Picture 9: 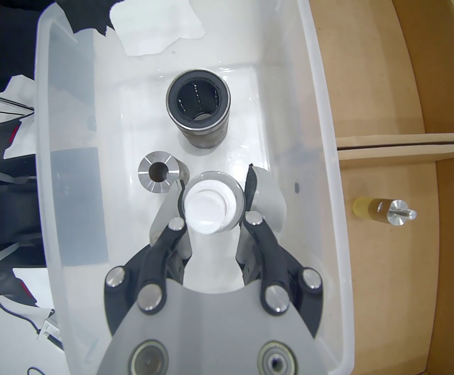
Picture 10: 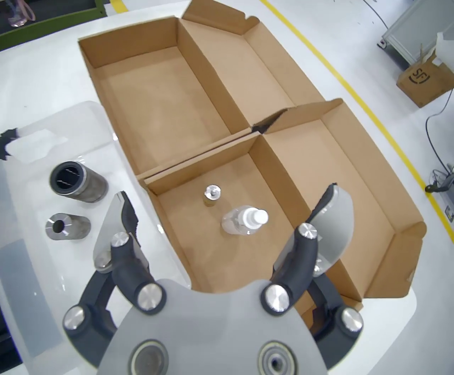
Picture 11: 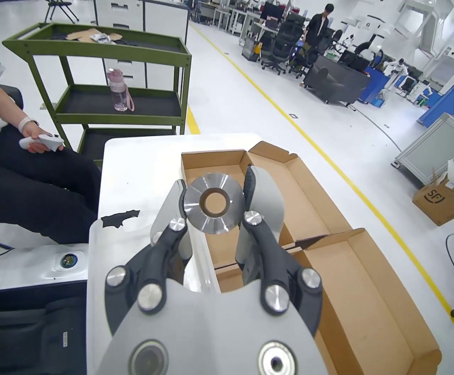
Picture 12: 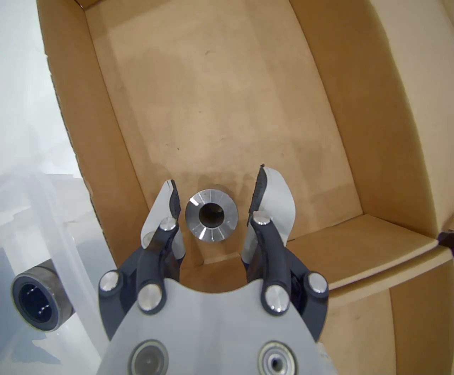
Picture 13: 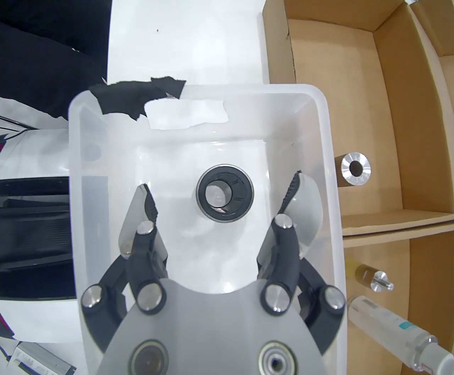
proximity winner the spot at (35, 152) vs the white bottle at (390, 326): white bottle at (390, 326)
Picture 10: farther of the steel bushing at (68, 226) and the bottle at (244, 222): steel bushing
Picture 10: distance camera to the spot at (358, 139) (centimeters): 36.9
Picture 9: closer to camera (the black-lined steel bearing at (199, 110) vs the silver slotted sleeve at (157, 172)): silver slotted sleeve
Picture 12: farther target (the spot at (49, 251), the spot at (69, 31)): spot at (69, 31)
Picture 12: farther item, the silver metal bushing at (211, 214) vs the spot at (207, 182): spot at (207, 182)
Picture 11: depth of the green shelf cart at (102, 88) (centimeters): 101.1
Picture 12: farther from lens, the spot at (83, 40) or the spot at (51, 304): spot at (83, 40)
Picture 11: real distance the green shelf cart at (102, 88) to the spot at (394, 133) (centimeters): 448.1
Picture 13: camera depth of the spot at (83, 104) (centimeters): 12.0
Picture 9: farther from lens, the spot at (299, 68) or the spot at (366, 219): spot at (366, 219)
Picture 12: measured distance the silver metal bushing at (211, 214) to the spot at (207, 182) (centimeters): 5.6
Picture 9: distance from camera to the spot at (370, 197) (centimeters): 17.8
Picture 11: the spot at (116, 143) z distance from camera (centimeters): 56.1
